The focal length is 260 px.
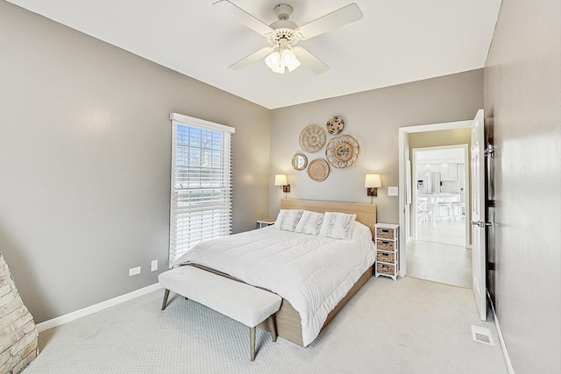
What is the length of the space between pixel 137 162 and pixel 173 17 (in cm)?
157

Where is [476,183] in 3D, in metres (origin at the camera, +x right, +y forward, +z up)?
(2.03, 2.69, 0.04)

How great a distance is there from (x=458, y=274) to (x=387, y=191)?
5.15 ft

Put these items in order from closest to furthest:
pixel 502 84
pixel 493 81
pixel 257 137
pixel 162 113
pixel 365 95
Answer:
1. pixel 502 84
2. pixel 493 81
3. pixel 162 113
4. pixel 365 95
5. pixel 257 137

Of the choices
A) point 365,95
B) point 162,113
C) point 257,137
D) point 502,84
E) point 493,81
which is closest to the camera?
point 502,84

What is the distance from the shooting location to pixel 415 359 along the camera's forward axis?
1967 mm

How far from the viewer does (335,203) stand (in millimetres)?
4199

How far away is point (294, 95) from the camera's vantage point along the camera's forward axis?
4.27 meters

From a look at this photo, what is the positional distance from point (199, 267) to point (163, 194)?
1.06 metres

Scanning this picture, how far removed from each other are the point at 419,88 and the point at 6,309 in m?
4.81

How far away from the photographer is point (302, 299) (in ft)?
6.80

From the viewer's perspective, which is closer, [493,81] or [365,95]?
[493,81]

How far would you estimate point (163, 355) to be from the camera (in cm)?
200

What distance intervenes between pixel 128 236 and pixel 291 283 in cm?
197

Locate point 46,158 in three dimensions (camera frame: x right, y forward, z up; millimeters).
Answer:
(-2110, 2346, 253)

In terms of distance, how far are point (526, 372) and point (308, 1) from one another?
2.82m

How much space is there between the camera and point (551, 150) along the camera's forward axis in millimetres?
1115

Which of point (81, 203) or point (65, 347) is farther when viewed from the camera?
point (81, 203)

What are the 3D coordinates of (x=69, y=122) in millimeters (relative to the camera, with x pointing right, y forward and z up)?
(-2011, 2477, 619)

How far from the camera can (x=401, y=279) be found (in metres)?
3.59

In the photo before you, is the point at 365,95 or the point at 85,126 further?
the point at 365,95

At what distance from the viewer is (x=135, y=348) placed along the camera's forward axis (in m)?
2.09

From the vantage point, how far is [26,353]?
188cm
